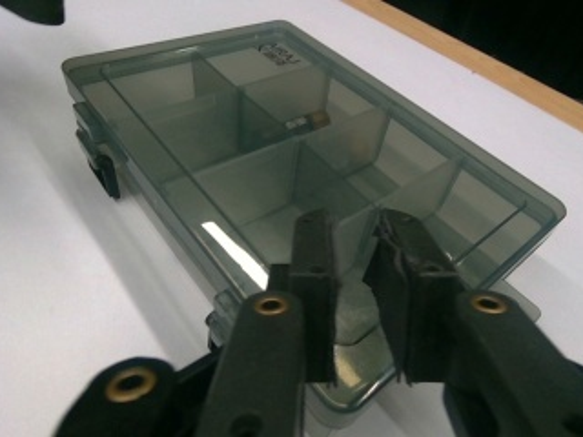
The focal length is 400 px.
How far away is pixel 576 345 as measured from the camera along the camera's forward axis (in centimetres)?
16.7

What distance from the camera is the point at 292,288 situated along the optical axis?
0.076 metres

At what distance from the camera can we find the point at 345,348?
9.0 cm

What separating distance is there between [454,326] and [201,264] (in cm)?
8.9

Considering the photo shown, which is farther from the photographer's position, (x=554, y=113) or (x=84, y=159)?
(x=554, y=113)

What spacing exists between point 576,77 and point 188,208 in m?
2.083

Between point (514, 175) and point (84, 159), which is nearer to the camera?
point (514, 175)

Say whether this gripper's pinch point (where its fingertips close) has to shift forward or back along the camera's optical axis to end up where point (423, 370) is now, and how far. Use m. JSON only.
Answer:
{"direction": "back", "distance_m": 0.034}

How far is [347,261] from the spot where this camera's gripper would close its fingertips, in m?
0.050

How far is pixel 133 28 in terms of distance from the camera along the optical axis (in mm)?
324

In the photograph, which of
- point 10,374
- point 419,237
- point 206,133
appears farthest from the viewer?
point 206,133

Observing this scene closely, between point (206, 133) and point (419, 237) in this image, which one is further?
point (206, 133)

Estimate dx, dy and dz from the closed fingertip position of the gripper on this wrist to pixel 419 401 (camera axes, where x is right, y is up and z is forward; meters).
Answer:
(0.032, -0.063, 0.035)

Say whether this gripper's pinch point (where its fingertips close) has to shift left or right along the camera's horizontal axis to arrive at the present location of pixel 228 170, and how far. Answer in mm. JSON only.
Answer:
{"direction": "left", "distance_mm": 42}

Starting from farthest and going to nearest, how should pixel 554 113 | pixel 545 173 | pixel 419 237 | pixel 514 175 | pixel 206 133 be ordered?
pixel 554 113, pixel 545 173, pixel 206 133, pixel 514 175, pixel 419 237

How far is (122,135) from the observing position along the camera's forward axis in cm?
16.3

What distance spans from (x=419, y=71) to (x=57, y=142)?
270 mm

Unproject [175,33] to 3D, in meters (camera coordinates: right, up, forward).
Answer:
(-0.093, 0.150, 0.326)

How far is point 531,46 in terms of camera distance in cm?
171.5

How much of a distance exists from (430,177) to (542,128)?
0.177 meters

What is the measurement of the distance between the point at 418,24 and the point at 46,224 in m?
0.436

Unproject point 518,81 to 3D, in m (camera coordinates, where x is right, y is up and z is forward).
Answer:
(0.228, 0.139, 0.381)

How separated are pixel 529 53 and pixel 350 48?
184.6 cm

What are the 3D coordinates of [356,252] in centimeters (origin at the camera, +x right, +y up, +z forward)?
(2.7, -1.4, 16.0)

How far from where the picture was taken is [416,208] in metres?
0.184

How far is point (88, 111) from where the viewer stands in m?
0.177

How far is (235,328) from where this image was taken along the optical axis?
6.5 centimetres
